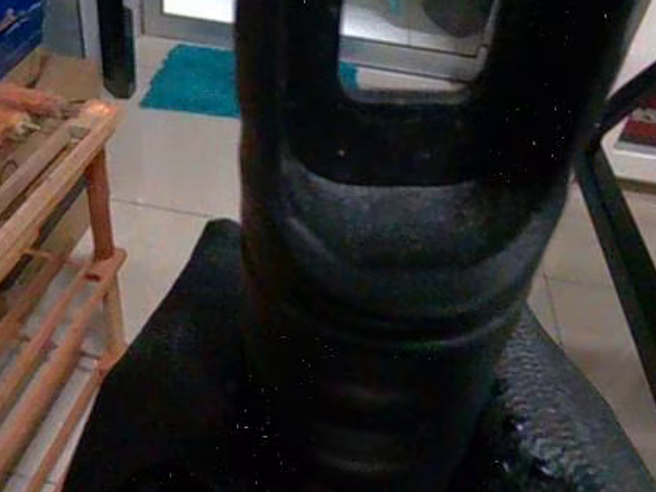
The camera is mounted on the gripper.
Checking: how far is the spot at (78, 340) from my camera right now (centimetres)? No need to be exact. Format: JSON Answer: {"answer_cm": 66}
What is the direct line distance between the spot at (555, 369) and the spot at (373, 427) (centimetres)? No need to be exact. Format: JSON Answer: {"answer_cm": 2}
is the spot at (77, 162) more distant from the lens than the spot at (555, 369)
Format: JSON Answer: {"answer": true}
What's the distance to the spot at (49, 388) from the camera position (centimetres)? No need to be exact. Format: JSON Answer: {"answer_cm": 62}
Ranking the spot at (373, 427) and the spot at (44, 165) by distance from the camera, which comes out farther? Format: JSON Answer: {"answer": "spot at (44, 165)"}
Please determine how far apart the spot at (78, 340) and the spot at (44, 165) are. Give it in centimetres. No need to be exact. Format: JSON Answer: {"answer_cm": 21}
Where along the depth axis is the spot at (95, 123), counting from the camera (centimetres)? No need to be exact. Format: JSON Answer: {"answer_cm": 57}
